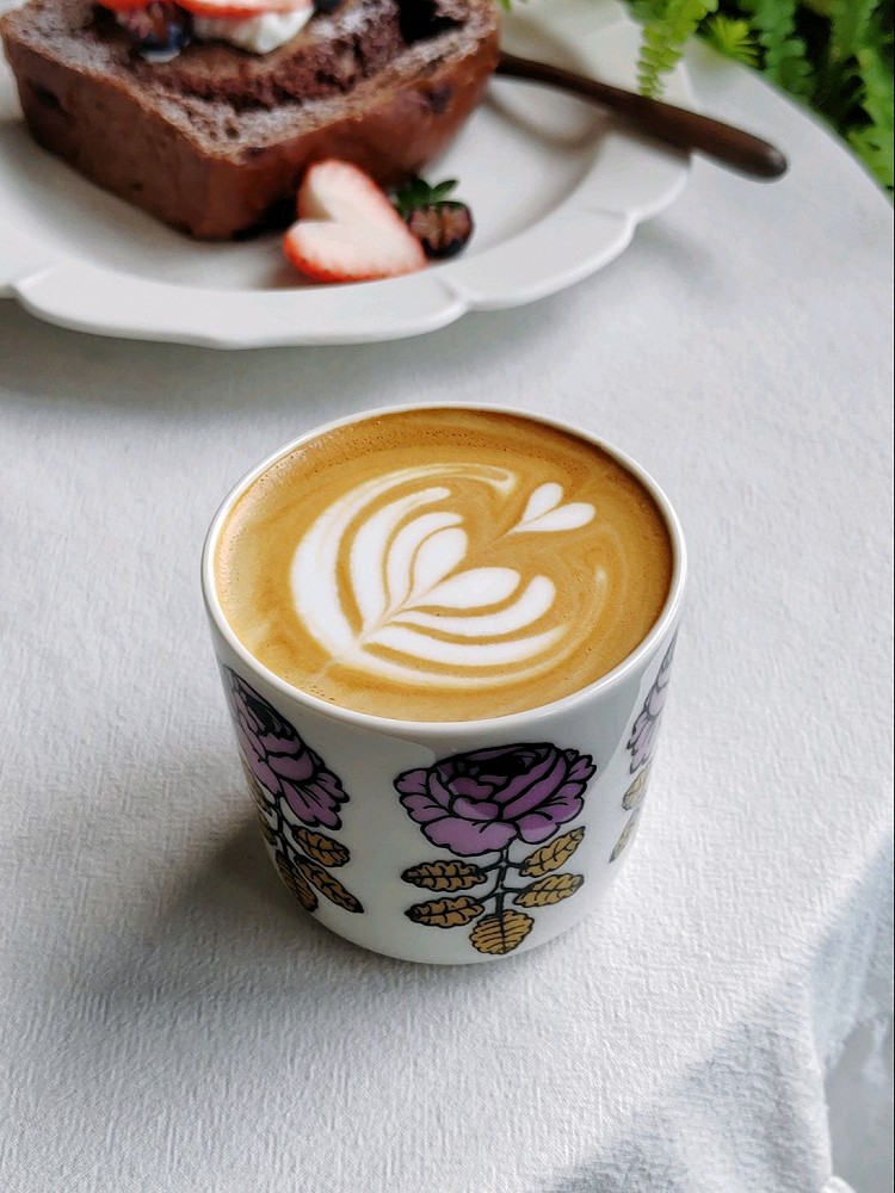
How far do you reckon the wooden spoon at [659, 118] is from the cup rim at [445, 724]?
30.3 cm
So how far away from us is the cup rim at [445, 724] in this picture?
26.3 cm
Which sits in front relative to the camera, the strawberry slice at [349, 228] or the coffee cup at [445, 672]?
the coffee cup
